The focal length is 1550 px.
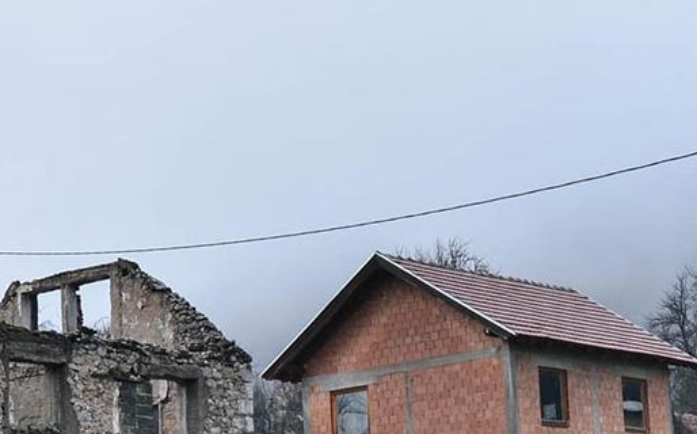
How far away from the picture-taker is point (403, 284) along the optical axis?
2986 cm

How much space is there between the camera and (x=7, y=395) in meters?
24.2

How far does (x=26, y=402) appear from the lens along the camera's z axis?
28290mm

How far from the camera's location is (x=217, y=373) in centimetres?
2848

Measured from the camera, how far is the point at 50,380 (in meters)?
25.5

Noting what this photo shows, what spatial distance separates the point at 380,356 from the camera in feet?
98.2

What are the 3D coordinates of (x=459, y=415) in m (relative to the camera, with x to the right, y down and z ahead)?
(2.01, 3.62, 28.33)

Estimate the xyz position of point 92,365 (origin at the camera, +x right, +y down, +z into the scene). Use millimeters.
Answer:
(-4204, 2442, 25814)

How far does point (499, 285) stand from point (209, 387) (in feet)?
21.2

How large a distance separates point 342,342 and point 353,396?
109cm

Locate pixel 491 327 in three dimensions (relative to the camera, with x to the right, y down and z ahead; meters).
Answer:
(2.56, 1.98, 27.73)

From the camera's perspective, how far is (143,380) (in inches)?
1056

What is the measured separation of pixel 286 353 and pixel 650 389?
739 centimetres

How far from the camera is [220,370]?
28.6 metres

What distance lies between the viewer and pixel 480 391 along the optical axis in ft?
92.1

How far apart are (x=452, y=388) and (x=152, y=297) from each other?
5914 millimetres

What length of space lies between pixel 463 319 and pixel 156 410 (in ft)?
25.8

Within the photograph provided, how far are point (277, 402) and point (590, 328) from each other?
42.4 metres
